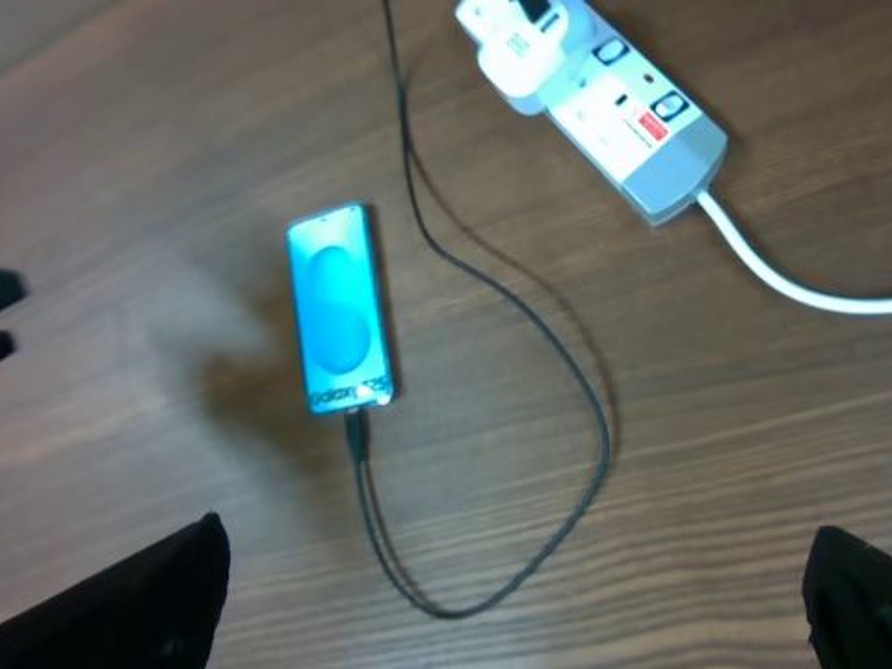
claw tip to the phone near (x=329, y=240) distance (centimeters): 38.4
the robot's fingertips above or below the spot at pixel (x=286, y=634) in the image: above
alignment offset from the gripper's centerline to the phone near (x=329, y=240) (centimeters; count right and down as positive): [-13.9, 5.0]
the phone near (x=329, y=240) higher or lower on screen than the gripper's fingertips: higher
